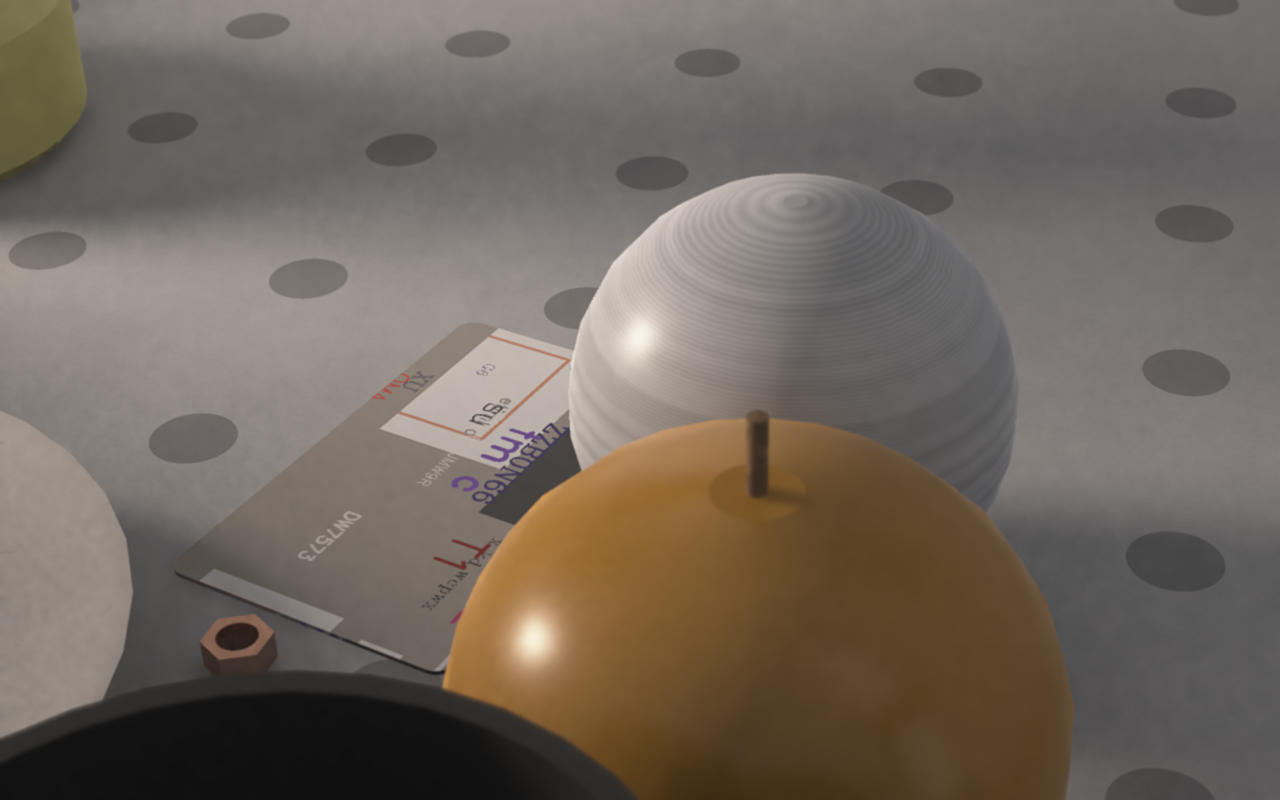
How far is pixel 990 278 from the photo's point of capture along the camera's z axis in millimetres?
412

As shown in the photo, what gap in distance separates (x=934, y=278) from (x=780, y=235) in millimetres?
22

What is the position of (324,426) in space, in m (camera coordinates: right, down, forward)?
(-0.055, 0.005, 0.375)

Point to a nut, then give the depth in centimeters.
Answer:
(239, 638), 32.5 centimeters

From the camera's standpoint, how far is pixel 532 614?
237mm

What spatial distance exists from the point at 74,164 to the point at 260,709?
0.929 ft

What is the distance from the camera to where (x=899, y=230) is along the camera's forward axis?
0.985 ft

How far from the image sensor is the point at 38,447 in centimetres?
34.0

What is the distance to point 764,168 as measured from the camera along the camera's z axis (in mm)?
452

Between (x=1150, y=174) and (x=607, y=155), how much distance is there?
0.114 m

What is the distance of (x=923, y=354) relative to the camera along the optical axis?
0.291 m

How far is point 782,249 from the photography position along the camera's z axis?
293 mm

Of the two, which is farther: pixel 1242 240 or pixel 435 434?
pixel 1242 240

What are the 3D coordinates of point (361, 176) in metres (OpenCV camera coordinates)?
(-0.059, -0.047, 0.453)

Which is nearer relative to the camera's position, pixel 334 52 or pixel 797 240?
pixel 797 240

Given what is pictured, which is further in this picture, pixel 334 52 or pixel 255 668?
pixel 334 52

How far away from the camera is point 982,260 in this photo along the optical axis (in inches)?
16.47
